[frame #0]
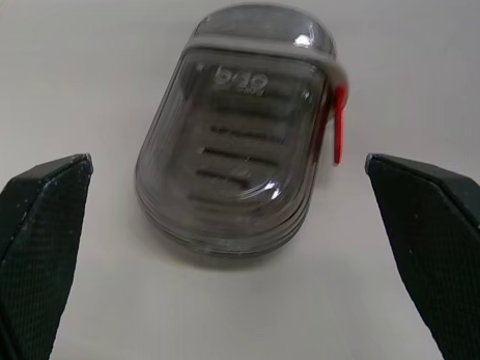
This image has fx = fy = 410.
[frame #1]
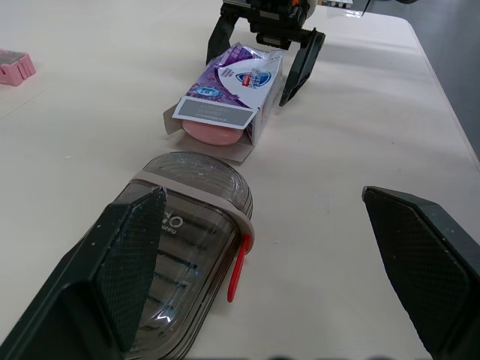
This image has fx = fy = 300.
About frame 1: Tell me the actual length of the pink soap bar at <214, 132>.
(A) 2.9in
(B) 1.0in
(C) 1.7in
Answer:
(C) 1.7in
